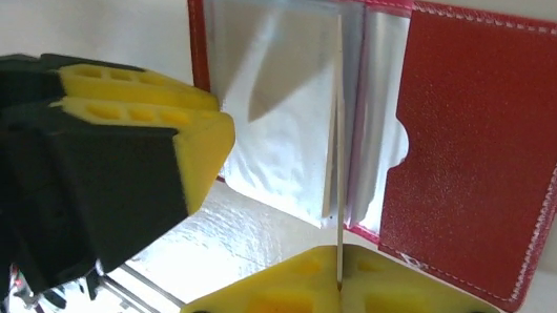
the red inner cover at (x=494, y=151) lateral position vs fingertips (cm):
5.1 right
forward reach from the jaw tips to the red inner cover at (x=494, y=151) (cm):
4.8
